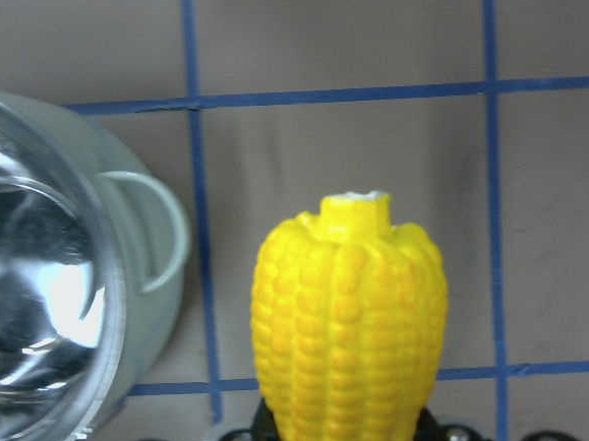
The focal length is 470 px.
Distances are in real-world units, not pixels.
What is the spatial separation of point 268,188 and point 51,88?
0.636 ft

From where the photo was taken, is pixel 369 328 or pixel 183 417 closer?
pixel 369 328

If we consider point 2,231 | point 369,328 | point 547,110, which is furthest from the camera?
point 547,110

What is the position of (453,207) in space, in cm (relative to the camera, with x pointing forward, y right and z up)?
(39.0, 13.1, 1.1)

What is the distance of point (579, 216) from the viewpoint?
389 millimetres

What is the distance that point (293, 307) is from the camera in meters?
0.111

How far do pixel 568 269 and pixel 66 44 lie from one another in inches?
17.81

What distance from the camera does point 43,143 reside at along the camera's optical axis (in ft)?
0.838

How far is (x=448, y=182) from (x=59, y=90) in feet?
1.071

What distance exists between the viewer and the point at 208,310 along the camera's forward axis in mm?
398

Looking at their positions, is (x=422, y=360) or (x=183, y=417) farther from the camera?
(x=183, y=417)

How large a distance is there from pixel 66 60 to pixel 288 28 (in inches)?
7.14

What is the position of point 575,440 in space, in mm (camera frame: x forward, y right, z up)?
(106, 64, -50)

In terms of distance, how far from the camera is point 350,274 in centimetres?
10.6

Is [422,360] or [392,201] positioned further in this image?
[392,201]

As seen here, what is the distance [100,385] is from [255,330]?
0.180 meters

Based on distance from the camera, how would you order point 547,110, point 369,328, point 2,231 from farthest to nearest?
point 547,110
point 2,231
point 369,328

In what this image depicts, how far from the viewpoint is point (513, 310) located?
1.295 feet

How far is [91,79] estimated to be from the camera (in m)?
0.386

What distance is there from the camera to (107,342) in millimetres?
262

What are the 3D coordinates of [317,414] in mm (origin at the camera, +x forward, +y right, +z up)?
(115, 6, -48)

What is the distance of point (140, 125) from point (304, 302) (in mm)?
323

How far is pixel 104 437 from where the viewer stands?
1.334 ft
